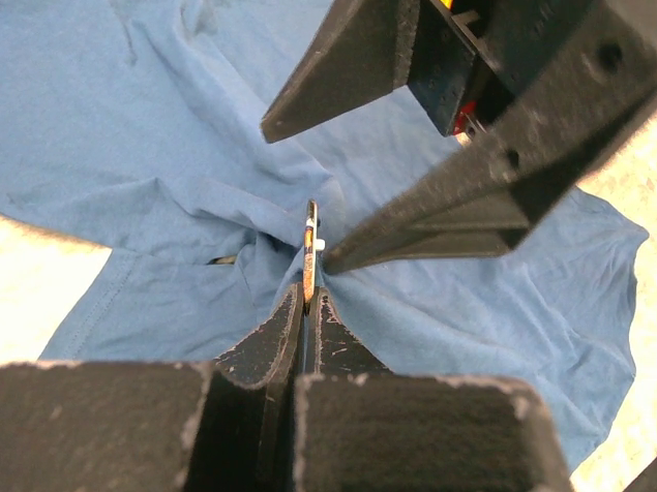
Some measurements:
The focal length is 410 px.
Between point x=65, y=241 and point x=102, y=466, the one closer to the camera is point x=102, y=466.
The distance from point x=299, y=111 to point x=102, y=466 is 17.6 cm.
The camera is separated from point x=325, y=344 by 9.1 cm.
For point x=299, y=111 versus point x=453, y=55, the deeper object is point x=299, y=111.
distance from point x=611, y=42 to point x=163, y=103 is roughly 34.1 cm
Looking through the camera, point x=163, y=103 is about 34.9 cm away.
